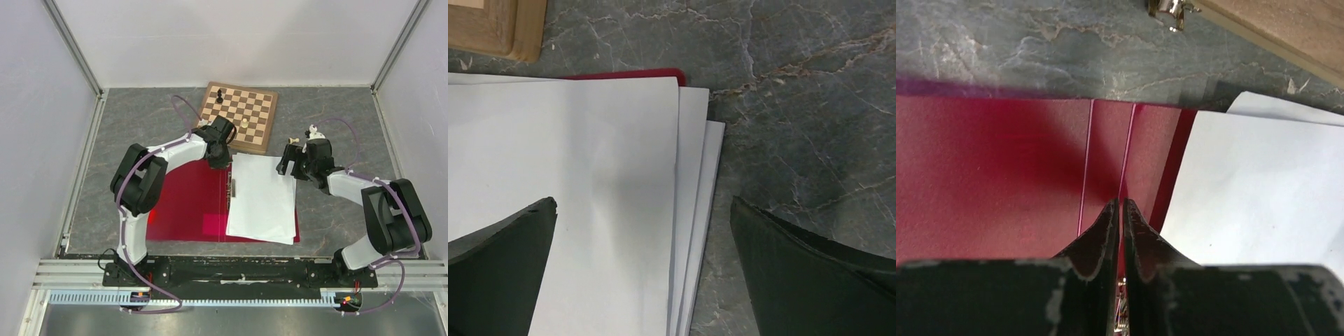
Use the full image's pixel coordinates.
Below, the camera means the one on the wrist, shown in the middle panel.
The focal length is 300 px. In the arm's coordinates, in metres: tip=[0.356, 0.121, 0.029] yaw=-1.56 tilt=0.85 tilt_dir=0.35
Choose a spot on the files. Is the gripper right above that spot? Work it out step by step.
Files: pixel (559, 140)
Spot straight below the gripper: (655, 196)
Error right in the picture ≈ -0.060 m
Error up in the picture ≈ 0.031 m
Picture right, in the arm's axes = (cos(yaw), sin(yaw)) = (cos(-1.56), sin(-1.56)) = (0.011, -1.000)
Picture up, in the arm's axes = (-sin(yaw), cos(yaw)) = (1.000, 0.011)
Move = error right * picture right + error up * picture up = -0.060 * (0.011, -1.000) + 0.031 * (1.000, 0.011) = (0.030, 0.060) m
New position = tip + move = (0.356, 0.121) + (0.030, 0.060) = (0.386, 0.181) m
Length of the move = sqrt(0.030^2 + 0.060^2) = 0.067 m
Lined up (within 0.02 m)? 0.067 >= 0.02, so no
